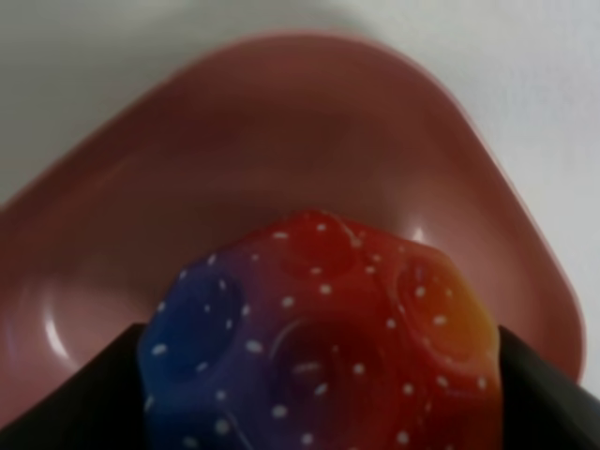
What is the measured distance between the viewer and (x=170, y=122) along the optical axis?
0.420 ft

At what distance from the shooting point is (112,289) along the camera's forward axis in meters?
0.142

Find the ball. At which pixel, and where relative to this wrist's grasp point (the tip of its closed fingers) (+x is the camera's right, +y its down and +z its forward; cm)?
(319,338), offset (-0.2, -1.5, -3.8)

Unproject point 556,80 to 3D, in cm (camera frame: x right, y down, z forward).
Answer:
(6.2, -3.6, 13.7)

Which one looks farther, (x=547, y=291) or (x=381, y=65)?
(x=547, y=291)

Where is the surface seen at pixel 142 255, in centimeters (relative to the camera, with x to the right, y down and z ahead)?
(-3.8, 0.7, 13.9)

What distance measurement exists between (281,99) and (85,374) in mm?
70

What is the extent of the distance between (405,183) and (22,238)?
0.091 m

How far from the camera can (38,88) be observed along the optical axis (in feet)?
0.424

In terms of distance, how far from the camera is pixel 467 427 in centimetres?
8.2

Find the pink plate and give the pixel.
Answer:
[309,123]

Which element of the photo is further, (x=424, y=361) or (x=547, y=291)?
(x=547, y=291)

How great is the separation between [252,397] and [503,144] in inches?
3.77

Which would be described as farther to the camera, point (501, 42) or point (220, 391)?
point (501, 42)

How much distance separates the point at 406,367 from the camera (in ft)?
0.265

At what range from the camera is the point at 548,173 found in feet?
0.476

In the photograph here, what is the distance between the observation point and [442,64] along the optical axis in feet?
0.439

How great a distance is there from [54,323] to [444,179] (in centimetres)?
10.3

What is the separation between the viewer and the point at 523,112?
0.139 m
